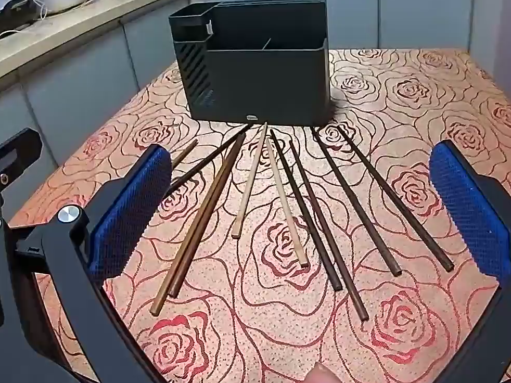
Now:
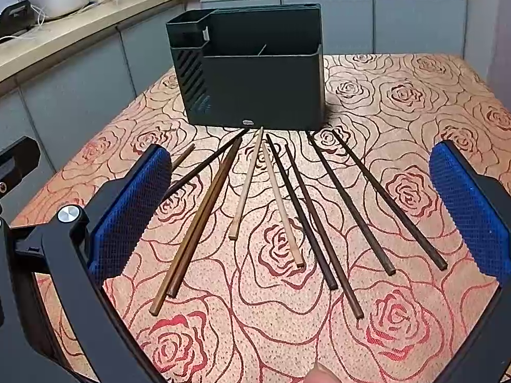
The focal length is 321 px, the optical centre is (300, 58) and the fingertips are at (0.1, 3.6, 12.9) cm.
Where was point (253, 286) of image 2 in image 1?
[256, 287]
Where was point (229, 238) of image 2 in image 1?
[232, 236]
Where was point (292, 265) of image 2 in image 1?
[296, 265]
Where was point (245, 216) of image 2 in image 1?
[249, 214]
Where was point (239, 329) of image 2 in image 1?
[241, 330]
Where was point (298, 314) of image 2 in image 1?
[302, 315]
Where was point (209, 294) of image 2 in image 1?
[211, 294]
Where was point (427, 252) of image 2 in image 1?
[433, 252]
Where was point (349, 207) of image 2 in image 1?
[354, 206]
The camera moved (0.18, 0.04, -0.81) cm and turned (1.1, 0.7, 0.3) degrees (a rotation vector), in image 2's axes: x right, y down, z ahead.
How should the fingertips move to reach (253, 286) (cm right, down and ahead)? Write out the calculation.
Match in image 1: (256, 287)
Lens distortion: too large to triangulate
Estimated depth ≈ 21.6 cm
Right of the camera ≈ -3.9 cm
Down from the camera ≈ 19.1 cm
From the fingertips = (right, down, depth) − fingertips = (-3.9, 19.1, 21.6) − (0.1, 3.6, 12.9) = (-4.0, 15.5, 8.7) cm
Is that point where the fingertips would close? no
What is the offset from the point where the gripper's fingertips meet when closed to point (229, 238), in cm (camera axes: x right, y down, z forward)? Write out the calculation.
Match in image 1: (232, 236)
Lens distortion: too large to triangulate
Estimated depth ≈ 26.7 cm
Right of the camera ≈ -6.8 cm
Down from the camera ≈ 17.2 cm
From the fingertips = (right, down, depth) − fingertips = (-6.8, 17.2, 26.7) − (0.1, 3.6, 12.9) = (-6.9, 13.6, 13.8) cm
Is that point where the fingertips would close? no
